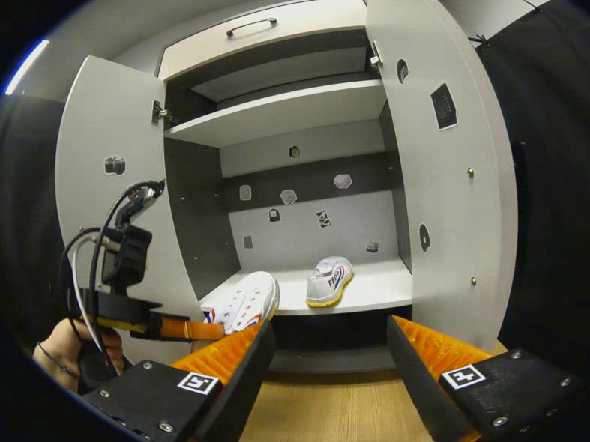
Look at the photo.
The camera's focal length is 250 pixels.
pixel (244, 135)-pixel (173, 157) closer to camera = pixel (173, 157)
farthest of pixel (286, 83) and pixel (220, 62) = pixel (286, 83)
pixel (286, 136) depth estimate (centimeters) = 66.1
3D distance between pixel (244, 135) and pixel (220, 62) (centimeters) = 24.6
